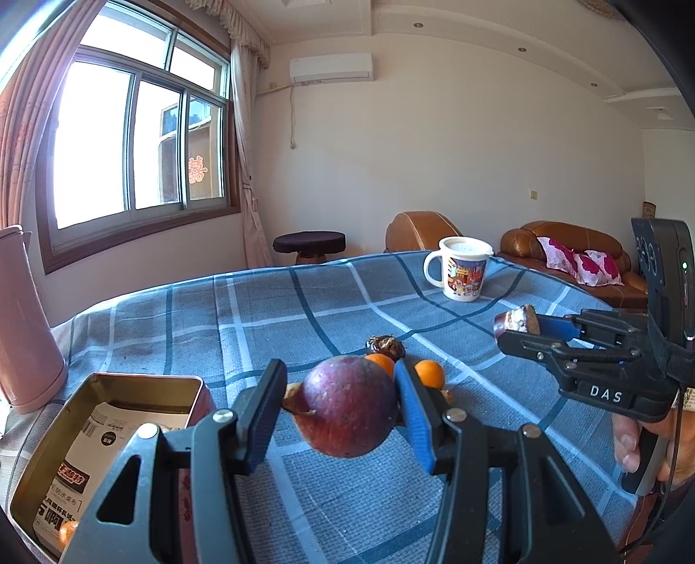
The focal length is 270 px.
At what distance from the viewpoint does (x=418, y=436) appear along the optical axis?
78mm

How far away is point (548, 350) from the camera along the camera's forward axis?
129 millimetres

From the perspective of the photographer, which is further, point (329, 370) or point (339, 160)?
point (339, 160)

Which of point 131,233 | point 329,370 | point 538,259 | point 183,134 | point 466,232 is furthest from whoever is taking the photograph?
point 466,232

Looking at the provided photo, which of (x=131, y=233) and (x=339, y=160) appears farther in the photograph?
(x=339, y=160)

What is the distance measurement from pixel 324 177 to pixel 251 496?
2537 millimetres

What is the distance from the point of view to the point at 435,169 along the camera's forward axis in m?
2.181

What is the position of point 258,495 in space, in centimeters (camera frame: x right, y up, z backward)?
(-5.6, -13.6, -13.9)

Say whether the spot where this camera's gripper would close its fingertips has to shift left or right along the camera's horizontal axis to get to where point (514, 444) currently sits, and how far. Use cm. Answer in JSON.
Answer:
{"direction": "right", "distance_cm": 5.6}

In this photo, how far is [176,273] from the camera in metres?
1.427

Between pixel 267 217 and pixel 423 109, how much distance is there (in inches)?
74.17

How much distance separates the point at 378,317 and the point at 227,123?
2.353 m

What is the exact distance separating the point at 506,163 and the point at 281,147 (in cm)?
225.8

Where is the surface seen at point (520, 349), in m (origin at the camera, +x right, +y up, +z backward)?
(0.125, -0.036, -0.151)

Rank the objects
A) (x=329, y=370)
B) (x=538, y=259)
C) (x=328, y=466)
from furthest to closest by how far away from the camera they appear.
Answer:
1. (x=538, y=259)
2. (x=328, y=466)
3. (x=329, y=370)

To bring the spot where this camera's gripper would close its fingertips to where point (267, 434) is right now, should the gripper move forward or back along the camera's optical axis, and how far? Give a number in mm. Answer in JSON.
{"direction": "back", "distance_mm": 47}

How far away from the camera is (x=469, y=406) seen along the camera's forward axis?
211 mm

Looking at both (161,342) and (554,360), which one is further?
(161,342)

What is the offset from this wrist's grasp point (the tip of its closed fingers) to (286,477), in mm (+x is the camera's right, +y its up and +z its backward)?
(-38, -94, -24)

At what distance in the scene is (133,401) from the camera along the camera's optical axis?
195 mm

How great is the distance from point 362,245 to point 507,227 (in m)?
1.547

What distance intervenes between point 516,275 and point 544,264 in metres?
1.991

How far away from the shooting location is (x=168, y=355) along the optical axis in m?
0.287

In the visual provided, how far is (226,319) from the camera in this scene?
353mm

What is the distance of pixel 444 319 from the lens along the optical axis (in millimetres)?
380

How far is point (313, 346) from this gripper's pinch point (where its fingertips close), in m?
0.200

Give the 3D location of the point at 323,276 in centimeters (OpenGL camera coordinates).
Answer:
(-2.7, 3.4, -44.4)
